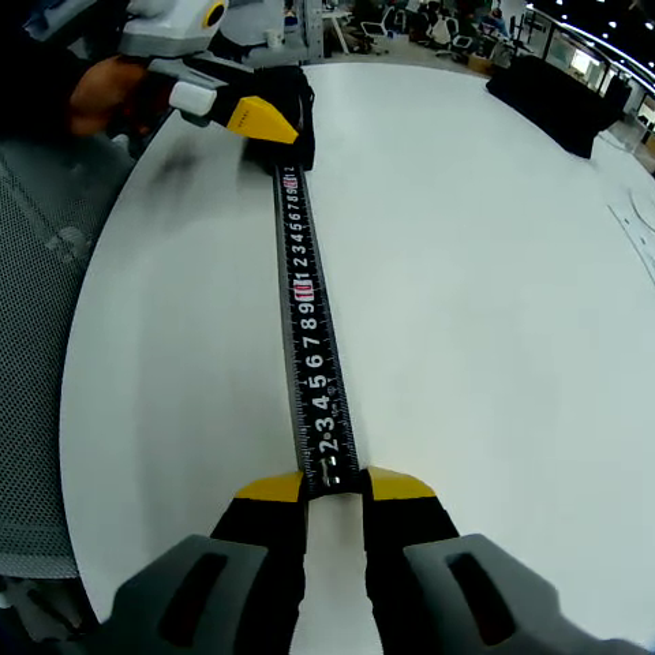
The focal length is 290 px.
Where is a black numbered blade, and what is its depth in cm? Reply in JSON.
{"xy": [319, 408], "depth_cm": 12.6}
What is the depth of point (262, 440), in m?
0.132
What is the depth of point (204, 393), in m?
0.142
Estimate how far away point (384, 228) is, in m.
0.181
